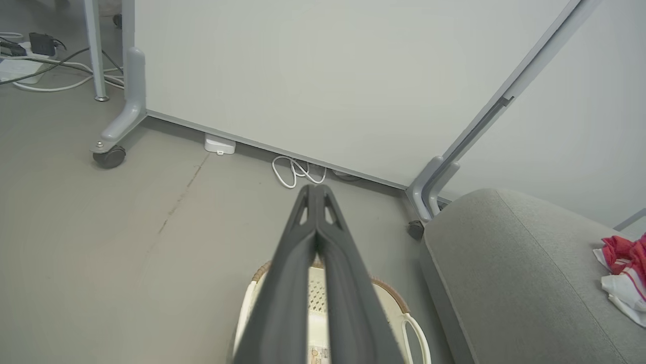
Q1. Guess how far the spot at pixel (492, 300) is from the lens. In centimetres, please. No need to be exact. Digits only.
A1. 46

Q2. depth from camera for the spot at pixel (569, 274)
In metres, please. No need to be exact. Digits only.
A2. 0.40

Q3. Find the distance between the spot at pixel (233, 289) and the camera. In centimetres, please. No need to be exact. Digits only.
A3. 51

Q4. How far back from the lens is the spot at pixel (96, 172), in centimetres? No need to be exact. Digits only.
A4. 58

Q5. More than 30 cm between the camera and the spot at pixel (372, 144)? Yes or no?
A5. Yes

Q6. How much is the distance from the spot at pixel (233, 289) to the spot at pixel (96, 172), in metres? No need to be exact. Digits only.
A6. 0.44

